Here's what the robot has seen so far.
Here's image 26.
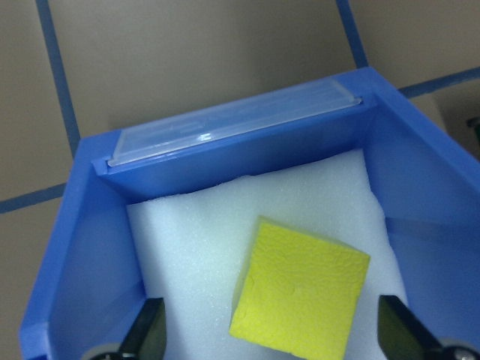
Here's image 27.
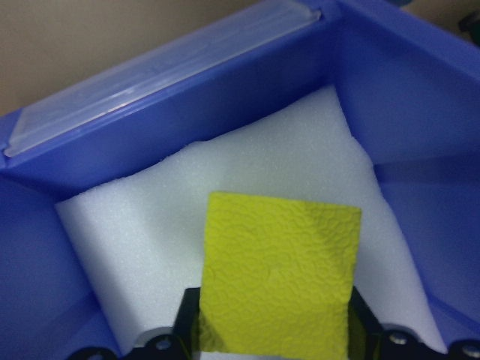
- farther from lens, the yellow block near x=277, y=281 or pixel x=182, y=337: the yellow block near x=277, y=281
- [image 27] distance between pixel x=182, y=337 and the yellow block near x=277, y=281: 0.041 m
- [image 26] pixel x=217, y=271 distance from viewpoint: 0.245 m
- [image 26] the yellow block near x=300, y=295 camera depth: 0.185 m
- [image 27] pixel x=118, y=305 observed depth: 0.207 m
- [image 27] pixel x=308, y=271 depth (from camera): 0.134 m
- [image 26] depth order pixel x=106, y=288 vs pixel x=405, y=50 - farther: pixel x=405, y=50
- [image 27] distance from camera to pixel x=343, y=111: 0.207 m
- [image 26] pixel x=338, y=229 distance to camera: 0.245 m
